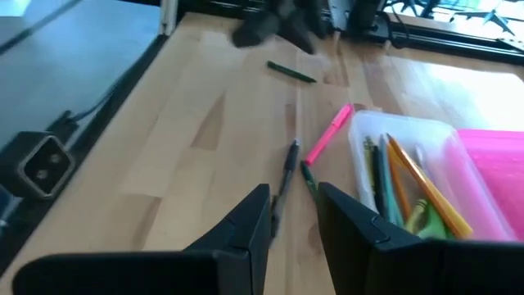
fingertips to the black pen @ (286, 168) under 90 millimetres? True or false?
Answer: false
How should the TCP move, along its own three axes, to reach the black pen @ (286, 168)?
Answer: right: 12 millimetres, down: 71 millimetres and forward: 179 millimetres
